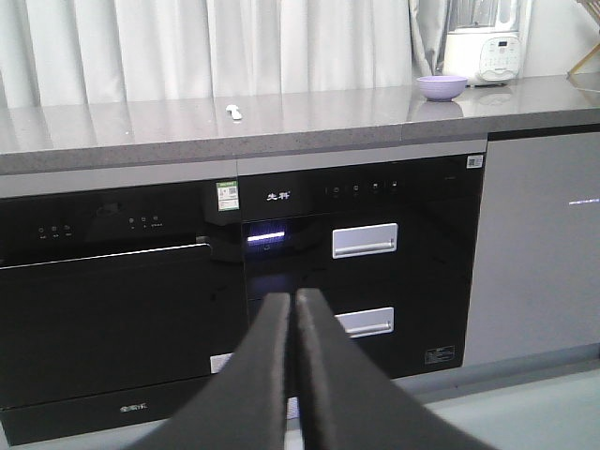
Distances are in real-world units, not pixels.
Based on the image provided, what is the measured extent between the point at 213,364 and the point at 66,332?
0.346m

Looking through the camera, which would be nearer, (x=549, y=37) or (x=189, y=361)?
(x=189, y=361)

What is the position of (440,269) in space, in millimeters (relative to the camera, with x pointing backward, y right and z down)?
(-1209, 385, 164)

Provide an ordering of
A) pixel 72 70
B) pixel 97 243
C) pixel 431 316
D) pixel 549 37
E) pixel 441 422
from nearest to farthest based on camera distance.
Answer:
pixel 441 422 → pixel 97 243 → pixel 431 316 → pixel 72 70 → pixel 549 37

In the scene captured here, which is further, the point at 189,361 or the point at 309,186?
the point at 189,361

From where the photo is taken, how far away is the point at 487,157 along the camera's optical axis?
111.6 centimetres

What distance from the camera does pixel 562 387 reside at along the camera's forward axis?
4.595 ft

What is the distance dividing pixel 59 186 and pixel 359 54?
108.1 cm

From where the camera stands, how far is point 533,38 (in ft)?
5.574

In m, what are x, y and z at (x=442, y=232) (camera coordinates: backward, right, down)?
(-1.168, 0.379, 0.065)

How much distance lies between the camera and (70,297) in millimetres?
1020

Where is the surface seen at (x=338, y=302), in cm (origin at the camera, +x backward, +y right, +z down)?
(-118.1, 12.3, 24.3)

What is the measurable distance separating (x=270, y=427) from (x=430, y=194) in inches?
43.84

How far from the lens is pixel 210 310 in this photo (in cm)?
111.0

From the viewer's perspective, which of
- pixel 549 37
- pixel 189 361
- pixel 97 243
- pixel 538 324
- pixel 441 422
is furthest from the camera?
pixel 549 37

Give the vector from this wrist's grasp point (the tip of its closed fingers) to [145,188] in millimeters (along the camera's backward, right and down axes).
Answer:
(-859, -302, -65)

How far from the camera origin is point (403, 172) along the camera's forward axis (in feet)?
3.568

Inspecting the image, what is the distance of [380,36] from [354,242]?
0.838m

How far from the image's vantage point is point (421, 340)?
1282 mm

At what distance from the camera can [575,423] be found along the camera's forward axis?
1.272 meters

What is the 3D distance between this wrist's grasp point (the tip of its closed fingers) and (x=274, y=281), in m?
1.013

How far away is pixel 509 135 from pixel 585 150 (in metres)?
0.217

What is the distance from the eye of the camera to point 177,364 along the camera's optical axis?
1.142 m

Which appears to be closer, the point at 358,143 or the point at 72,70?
the point at 358,143

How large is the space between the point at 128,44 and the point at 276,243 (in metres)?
0.834

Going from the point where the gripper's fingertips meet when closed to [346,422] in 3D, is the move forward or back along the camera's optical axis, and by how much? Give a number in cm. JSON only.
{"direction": "back", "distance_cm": 5.5}

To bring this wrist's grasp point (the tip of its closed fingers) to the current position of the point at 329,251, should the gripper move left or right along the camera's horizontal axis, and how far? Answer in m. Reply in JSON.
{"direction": "right", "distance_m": 0.094}
